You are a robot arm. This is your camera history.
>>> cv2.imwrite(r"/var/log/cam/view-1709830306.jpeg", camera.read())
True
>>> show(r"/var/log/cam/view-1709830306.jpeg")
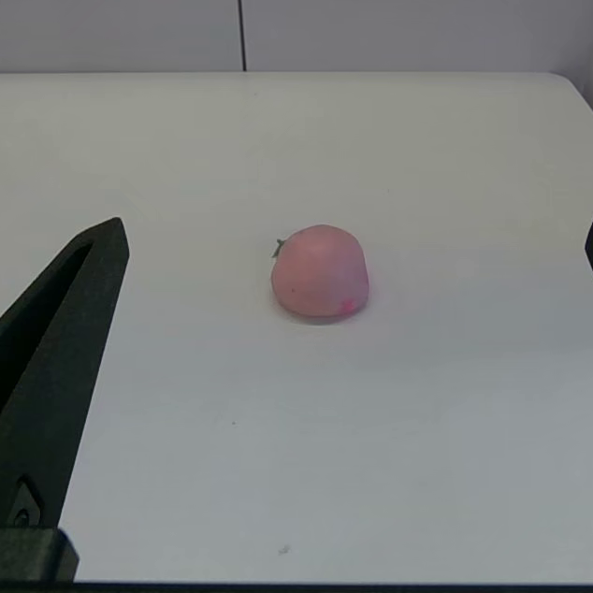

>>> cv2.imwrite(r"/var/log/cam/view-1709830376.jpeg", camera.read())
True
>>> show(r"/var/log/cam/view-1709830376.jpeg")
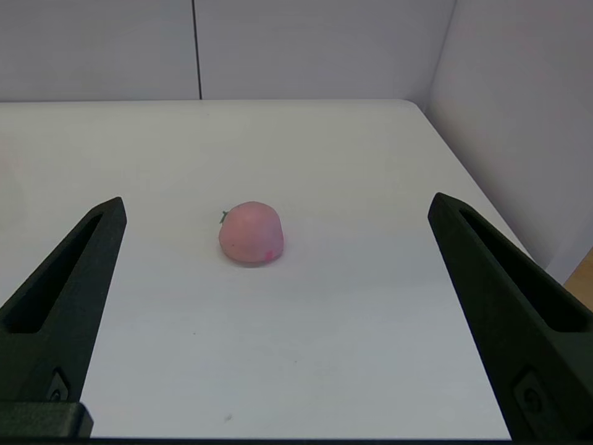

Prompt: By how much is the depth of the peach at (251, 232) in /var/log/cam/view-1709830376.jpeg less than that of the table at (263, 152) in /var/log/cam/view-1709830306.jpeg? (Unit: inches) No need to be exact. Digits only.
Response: 7

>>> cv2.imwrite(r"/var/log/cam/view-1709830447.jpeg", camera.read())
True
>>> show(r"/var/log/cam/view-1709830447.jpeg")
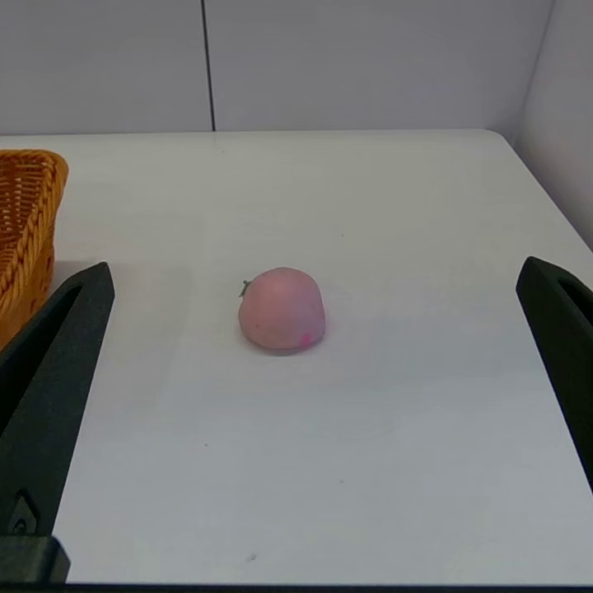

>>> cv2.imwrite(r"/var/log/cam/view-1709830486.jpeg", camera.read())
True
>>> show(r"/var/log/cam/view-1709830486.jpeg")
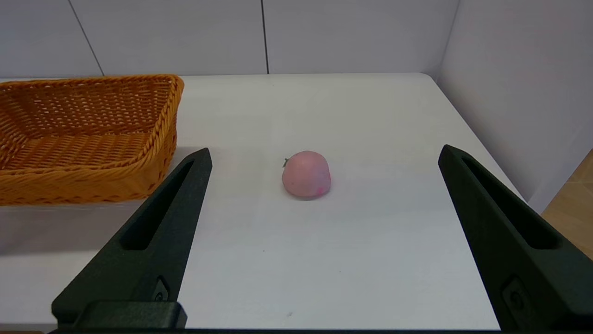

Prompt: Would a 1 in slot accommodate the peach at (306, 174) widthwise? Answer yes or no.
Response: No.

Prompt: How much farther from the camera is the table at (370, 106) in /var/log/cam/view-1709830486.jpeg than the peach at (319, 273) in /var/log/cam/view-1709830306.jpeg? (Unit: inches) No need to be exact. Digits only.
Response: 8

